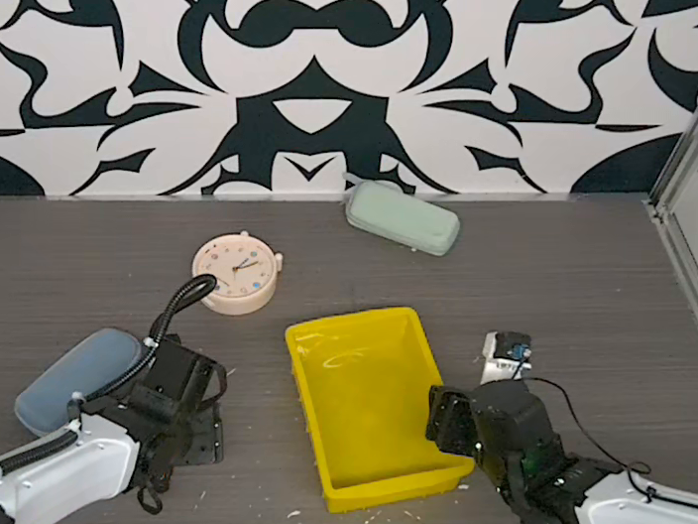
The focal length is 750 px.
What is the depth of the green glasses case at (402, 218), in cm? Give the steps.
Endpoints: (347, 196), (457, 240)
True size ≈ 18.8 cm
Apparent size = √((457 - 347)² + (240 - 196)²) = 118 px
Depth = focal length · true size / apparent size = 750 · 18.8 / 118 = 119.5 cm
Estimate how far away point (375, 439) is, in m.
0.954
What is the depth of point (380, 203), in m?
1.209
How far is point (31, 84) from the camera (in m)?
1.116
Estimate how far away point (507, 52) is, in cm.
108.3
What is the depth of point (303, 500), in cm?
90.8
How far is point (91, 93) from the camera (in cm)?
113.4
